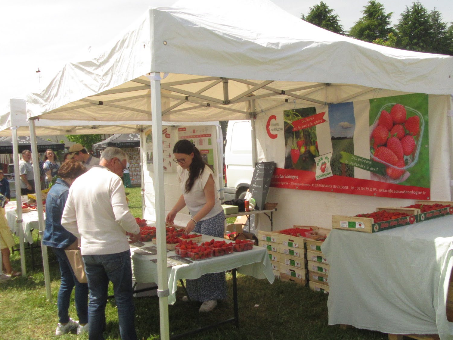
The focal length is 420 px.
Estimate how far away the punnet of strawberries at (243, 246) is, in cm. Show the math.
Edges: (233, 245), (253, 245)
Real size ≈ 17.3 cm
Size in the image = 253 − 233 = 20 px
Depth = focal length × real size / size in the image = 420 × 17.3 / 20 = 363.3 cm
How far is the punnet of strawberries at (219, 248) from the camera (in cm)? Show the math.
Edges: (200, 245), (233, 245)
Real size ≈ 27.6 cm
Size in the image = 233 − 200 = 33 px
Depth = focal length × real size / size in the image = 420 × 27.6 / 33 = 351.3 cm
